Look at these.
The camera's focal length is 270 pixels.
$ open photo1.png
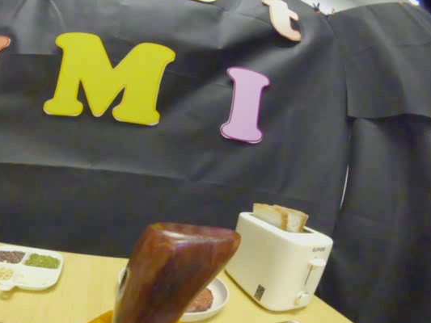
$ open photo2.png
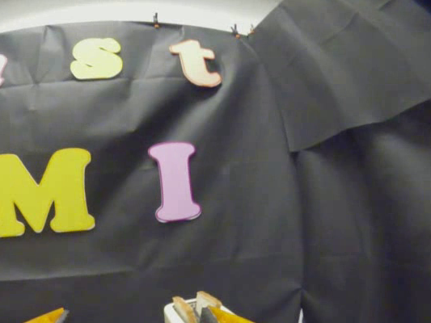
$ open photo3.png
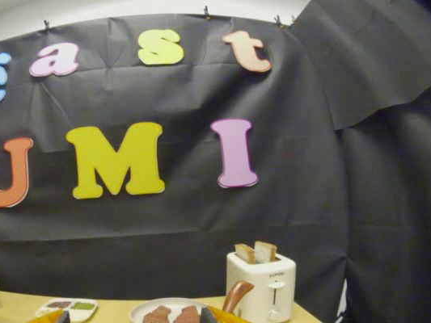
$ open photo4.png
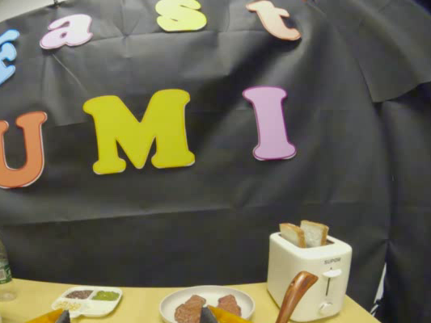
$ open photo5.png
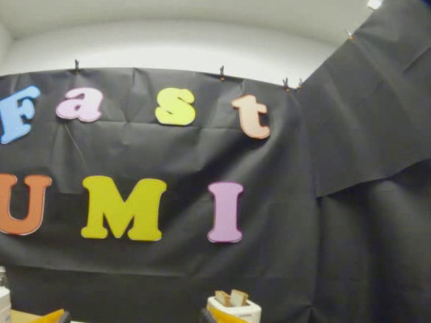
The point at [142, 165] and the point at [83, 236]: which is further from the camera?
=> The point at [142, 165]
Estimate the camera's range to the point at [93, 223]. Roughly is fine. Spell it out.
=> Ninety-six centimetres
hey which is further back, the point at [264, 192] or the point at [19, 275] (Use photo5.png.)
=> The point at [264, 192]
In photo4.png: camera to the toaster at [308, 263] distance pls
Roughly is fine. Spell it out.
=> Forty-one centimetres
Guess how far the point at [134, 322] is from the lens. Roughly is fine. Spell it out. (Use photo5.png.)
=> Eighty-six centimetres
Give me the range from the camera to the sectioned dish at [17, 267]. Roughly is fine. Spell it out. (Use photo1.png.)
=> Thirty-one centimetres
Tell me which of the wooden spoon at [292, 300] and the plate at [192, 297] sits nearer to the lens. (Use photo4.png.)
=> The wooden spoon
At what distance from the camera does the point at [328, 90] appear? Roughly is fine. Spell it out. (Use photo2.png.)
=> Eighty-six centimetres
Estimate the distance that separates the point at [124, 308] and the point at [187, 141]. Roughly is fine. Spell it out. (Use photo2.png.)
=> Sixty-eight centimetres
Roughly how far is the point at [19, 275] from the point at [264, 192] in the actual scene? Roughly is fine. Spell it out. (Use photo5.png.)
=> One hundred twenty-one centimetres
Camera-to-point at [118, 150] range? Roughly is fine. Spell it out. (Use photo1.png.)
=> Seventy-one centimetres
